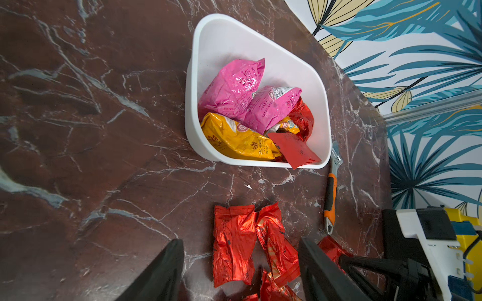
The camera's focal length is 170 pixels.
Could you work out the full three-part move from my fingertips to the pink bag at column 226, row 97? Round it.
left by 2 cm, up by 5 cm, forward by 13 cm
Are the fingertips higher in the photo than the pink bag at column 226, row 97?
no
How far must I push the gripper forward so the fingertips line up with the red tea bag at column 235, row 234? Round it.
8 cm
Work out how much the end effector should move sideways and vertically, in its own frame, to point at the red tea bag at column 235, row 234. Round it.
left by 1 cm, down by 9 cm
